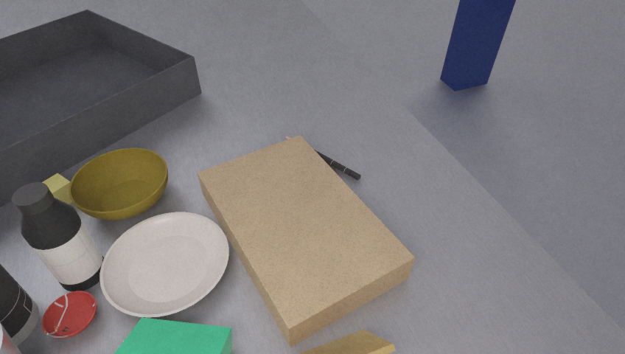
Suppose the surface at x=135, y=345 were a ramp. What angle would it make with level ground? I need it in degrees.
25 deg
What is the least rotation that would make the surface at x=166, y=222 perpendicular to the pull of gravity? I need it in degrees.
37 deg
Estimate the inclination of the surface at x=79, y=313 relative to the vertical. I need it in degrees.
90 deg
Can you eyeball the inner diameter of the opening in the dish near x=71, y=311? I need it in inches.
2 inches
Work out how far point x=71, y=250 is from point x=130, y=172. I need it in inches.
7 inches
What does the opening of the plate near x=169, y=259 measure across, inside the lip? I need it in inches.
5 inches
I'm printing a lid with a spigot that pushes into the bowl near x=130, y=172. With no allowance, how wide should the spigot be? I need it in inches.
4 inches
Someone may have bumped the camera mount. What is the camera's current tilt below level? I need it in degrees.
44 deg
